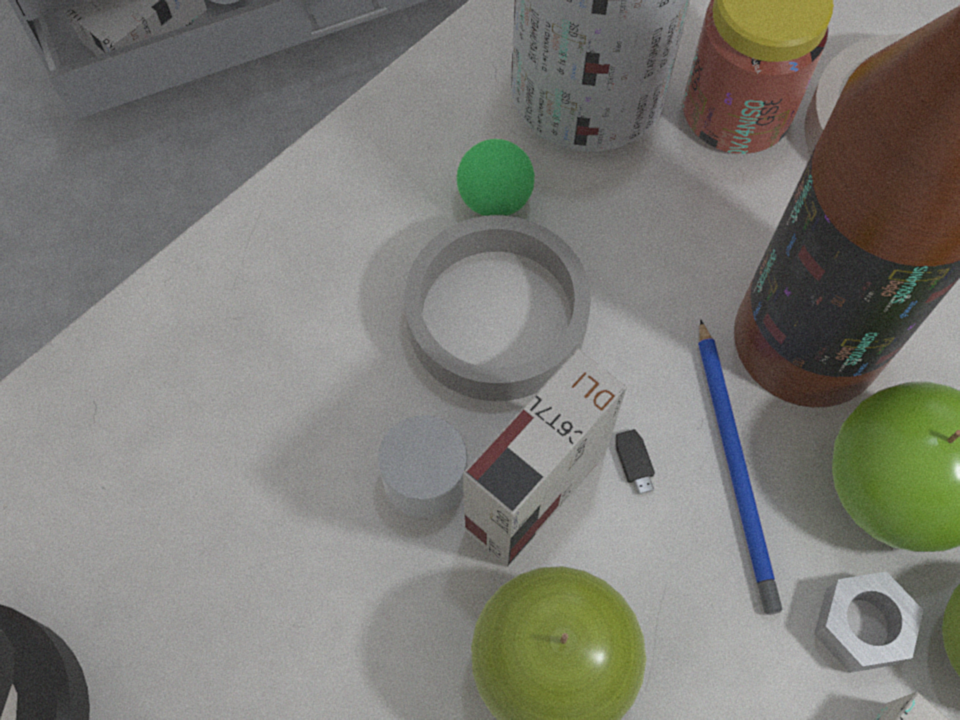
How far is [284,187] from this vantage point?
24.57 inches

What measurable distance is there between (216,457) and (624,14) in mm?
282

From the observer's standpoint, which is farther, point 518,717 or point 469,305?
point 469,305

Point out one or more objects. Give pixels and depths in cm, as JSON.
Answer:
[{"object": "ball", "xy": [495, 179], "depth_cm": 58.3}, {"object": "plug", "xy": [635, 460], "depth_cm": 55.9}]

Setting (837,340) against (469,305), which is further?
(469,305)

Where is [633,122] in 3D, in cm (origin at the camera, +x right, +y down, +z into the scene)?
(8.0, -12.4, 61.0)

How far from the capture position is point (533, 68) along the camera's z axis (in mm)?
585

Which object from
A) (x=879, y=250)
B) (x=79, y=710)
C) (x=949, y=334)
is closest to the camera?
(x=879, y=250)

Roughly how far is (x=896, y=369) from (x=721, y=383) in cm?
9.1

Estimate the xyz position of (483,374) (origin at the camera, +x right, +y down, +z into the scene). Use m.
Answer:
(0.002, 0.007, 0.556)

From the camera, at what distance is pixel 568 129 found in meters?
0.61

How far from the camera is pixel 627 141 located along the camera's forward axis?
62.5 centimetres

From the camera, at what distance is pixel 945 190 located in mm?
397

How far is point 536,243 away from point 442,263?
0.05m

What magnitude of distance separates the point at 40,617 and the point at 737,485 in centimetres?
32.9

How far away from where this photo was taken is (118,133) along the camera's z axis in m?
1.75

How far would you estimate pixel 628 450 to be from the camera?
0.56 meters

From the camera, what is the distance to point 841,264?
45.6 centimetres
